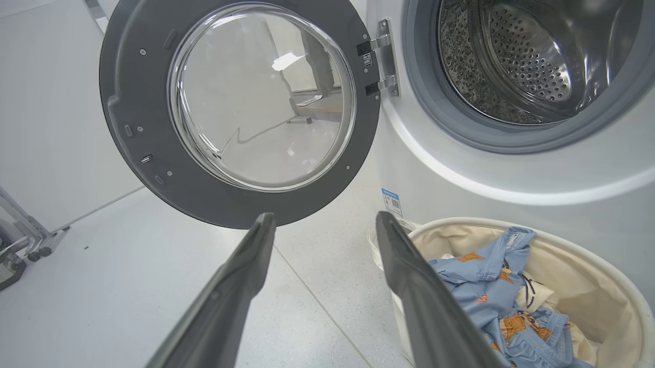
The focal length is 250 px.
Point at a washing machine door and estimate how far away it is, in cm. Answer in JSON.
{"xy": [149, 122], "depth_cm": 36.7}
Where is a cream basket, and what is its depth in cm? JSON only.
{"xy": [578, 285], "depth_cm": 33.9}
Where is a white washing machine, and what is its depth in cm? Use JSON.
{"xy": [512, 168], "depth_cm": 40.2}
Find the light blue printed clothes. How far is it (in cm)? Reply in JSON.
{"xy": [492, 301], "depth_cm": 31.6}
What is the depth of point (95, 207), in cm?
166.8
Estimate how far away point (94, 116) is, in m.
1.51
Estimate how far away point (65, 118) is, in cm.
142.6
